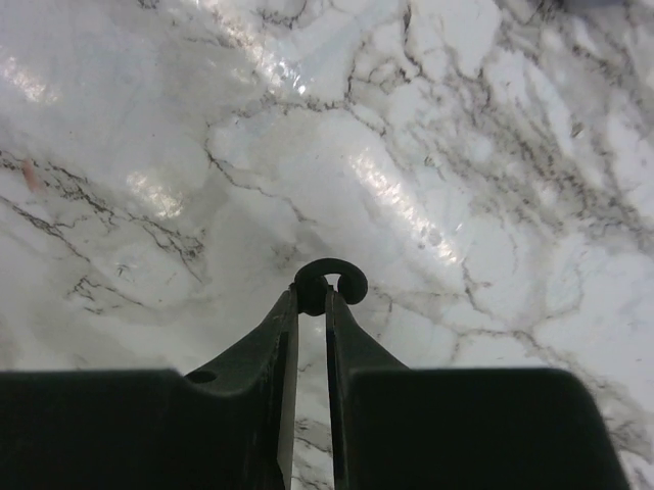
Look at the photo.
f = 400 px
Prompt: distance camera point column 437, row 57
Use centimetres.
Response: 16.4 centimeters

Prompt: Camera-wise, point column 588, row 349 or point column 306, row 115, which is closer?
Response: point column 306, row 115

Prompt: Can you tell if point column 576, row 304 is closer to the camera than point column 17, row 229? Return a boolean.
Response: false

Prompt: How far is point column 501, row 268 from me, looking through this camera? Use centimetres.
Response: 19.2 centimeters

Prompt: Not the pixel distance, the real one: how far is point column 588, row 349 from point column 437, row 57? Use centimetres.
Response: 16.9 centimeters

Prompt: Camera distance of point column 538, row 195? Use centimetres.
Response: 18.5 centimeters

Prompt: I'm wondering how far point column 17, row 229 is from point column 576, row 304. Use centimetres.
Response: 25.8 centimeters

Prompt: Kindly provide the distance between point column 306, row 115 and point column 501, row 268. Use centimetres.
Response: 11.6 centimeters

